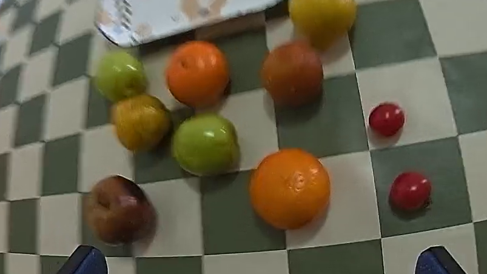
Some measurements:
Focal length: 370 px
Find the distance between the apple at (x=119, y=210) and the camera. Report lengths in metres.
That's 0.311 metres.
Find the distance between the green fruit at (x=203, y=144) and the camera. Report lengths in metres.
That's 0.311 metres.
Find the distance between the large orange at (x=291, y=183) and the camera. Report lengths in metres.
That's 0.280 metres.
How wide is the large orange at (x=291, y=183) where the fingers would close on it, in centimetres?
Just about 6.3 centimetres.
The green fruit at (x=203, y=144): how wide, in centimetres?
Just about 5.8 centimetres.
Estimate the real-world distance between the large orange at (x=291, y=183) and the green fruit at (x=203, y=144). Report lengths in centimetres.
That's roughly 8.2 centimetres.
